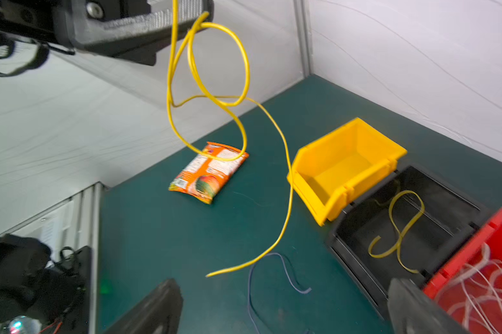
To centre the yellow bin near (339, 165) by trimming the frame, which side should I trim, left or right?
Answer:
left
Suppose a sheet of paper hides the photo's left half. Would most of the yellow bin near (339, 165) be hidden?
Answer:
no
